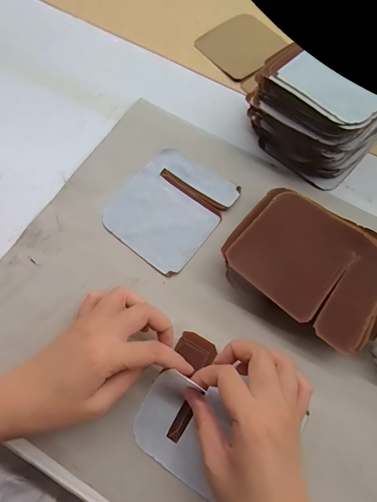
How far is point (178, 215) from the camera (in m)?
0.351
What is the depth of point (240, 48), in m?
0.427
